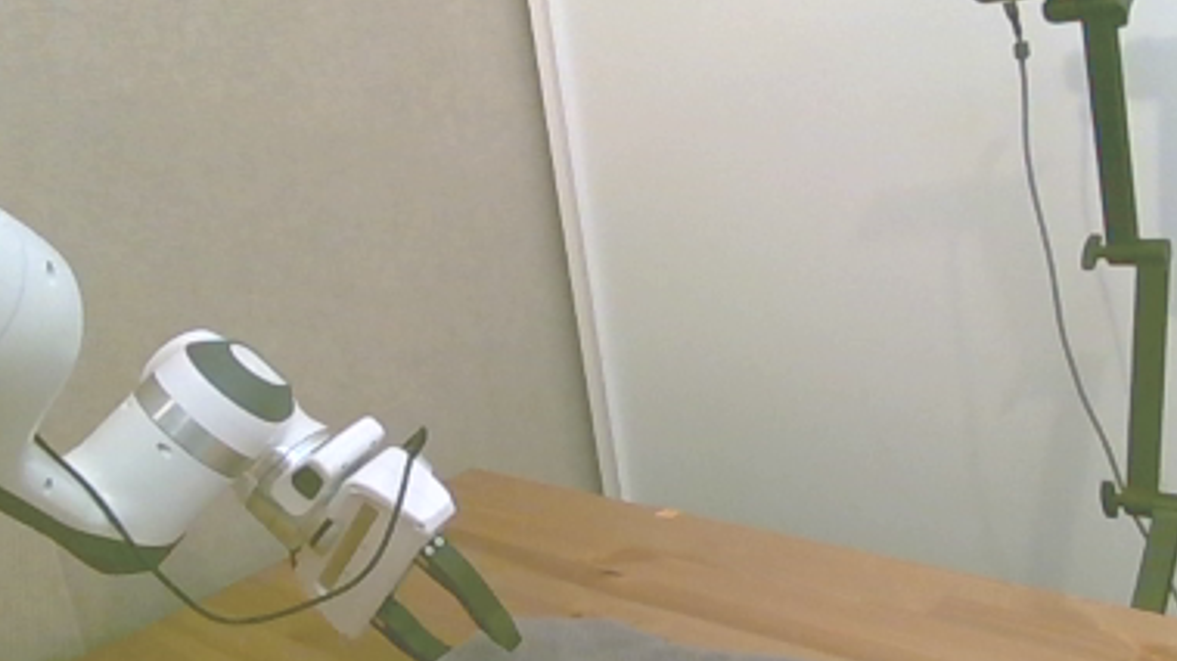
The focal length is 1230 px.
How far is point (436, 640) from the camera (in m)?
0.981
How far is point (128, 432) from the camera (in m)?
0.838
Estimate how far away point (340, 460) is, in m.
0.889
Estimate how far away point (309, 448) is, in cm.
93.3
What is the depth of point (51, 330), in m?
0.665
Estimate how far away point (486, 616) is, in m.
0.910
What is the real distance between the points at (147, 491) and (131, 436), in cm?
4.0
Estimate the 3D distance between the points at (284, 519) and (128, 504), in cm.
12.3
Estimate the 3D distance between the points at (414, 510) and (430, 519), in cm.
1.3
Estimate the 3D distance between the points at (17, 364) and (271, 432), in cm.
23.6
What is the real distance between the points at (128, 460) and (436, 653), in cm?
28.6
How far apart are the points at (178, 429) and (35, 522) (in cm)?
10.4
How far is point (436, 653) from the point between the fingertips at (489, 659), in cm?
5.3
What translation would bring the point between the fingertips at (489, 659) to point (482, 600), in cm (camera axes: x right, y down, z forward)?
0.0, -5.3, -3.3
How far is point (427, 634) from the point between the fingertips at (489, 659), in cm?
6.4
